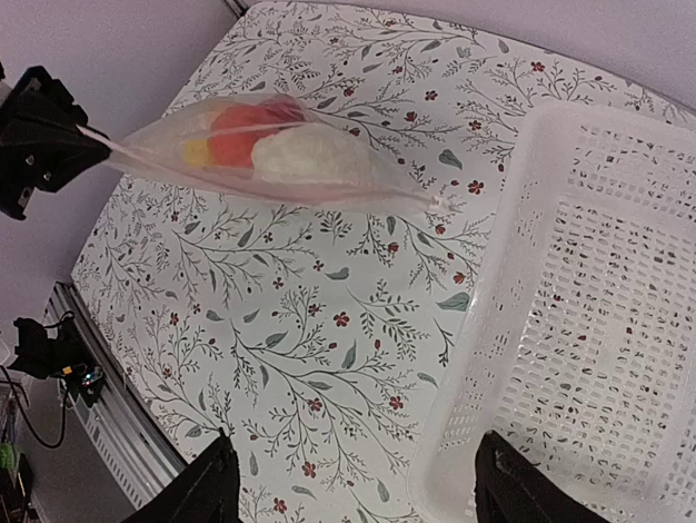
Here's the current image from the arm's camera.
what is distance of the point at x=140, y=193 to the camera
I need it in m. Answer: The camera is 0.611 m from the point at x=140, y=193.
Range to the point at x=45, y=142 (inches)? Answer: Around 6.8 in.
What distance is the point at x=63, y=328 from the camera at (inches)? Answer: The point at x=63, y=328 sits about 23.3 in away.
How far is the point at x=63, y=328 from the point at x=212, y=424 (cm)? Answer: I'd say 43.0 cm.
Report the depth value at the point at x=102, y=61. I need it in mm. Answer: The depth is 549 mm.
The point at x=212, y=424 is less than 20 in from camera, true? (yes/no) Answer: yes
